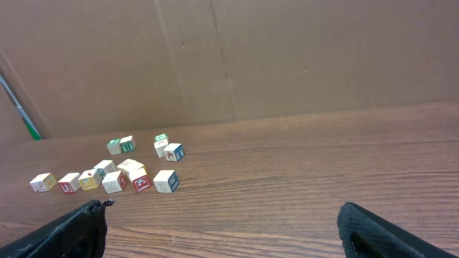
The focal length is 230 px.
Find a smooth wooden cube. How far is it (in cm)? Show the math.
Pixel: (90, 180)
Edge pixels: (79, 182), (100, 177)
Size in the image = √((100 - 79)² + (182 - 177)²) = 22 px
Actual size ≈ 4.5 cm
Distance from the camera = focal length × actual size / size in the image = 230 × 4.5 / 22 = 47.0 cm
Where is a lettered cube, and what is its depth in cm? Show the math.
Pixel: (69, 183)
Edge pixels: (69, 173), (69, 193)
Size in the image = 193 - 173 = 20 px
Actual size ≈ 4.2 cm
Distance from the camera = focal length × actual size / size in the image = 230 × 4.2 / 20 = 48.3 cm
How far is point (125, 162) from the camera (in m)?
0.499
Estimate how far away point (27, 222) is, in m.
0.432
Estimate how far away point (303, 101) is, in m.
0.591
